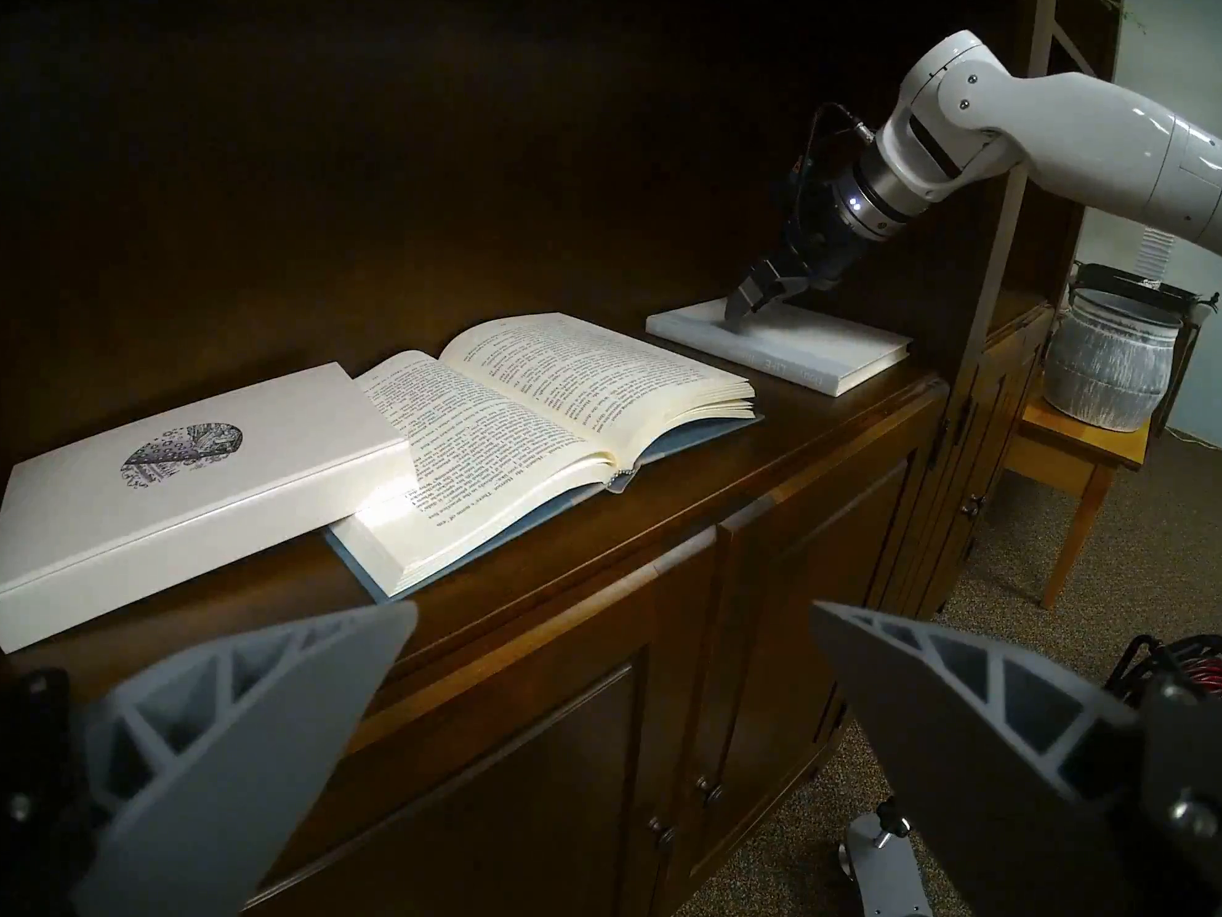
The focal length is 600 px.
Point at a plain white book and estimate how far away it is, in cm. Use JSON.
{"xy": [138, 508], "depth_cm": 28.5}
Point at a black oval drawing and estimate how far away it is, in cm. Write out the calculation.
Location: (197, 444)
Edges: (121, 471), (239, 429)
Size in the image = sqrt((239 - 121)^2 + (471 - 429)^2) = 125 px
Real size: about 7.3 cm
Depth = focal length * real size / size in the image = 600 * 7.3 / 125 = 35.0 cm
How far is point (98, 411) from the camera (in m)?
0.37
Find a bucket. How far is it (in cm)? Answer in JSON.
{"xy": [1112, 351], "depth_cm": 116.8}
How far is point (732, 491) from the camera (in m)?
0.41
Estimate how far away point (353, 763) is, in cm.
23.8
